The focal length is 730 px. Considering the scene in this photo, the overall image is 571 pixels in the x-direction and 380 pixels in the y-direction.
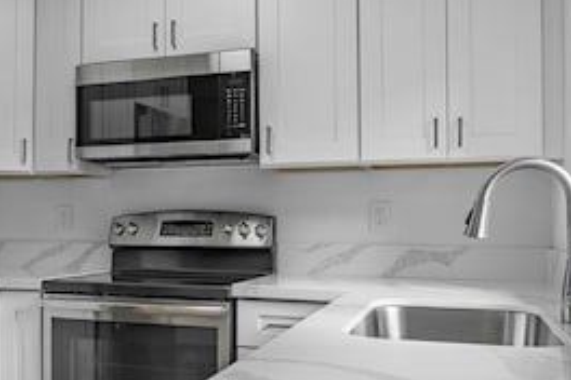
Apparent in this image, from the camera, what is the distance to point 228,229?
3.15 metres

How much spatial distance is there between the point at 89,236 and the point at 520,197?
6.10ft

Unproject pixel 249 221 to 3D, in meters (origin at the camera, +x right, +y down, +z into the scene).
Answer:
(-0.16, 0.14, 3.16)

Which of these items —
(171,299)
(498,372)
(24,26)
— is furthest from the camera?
(24,26)

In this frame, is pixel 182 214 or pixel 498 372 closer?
pixel 498 372

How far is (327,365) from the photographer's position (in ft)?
3.65

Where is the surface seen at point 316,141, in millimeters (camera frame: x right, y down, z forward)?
(107, -185, 2936)

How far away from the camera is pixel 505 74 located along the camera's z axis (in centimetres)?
282

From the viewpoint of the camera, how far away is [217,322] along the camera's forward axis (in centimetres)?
261

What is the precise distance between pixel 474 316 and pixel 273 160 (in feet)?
3.65

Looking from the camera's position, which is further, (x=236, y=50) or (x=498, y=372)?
(x=236, y=50)

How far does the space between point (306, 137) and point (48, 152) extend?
3.75 feet

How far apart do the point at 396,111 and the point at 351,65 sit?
0.25 m

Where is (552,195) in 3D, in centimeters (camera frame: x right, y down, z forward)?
(97, 3, 296)

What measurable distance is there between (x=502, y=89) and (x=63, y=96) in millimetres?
1769

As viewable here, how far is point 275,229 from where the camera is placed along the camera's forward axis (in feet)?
10.5

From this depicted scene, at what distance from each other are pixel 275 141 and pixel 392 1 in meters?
0.67

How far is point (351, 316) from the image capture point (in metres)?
1.74

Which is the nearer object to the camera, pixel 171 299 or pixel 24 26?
pixel 171 299

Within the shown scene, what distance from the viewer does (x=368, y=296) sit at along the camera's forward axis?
2163mm

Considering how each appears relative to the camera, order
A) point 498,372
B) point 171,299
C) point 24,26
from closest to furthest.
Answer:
1. point 498,372
2. point 171,299
3. point 24,26

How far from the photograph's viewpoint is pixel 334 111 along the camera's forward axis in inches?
116

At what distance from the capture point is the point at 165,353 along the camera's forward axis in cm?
267
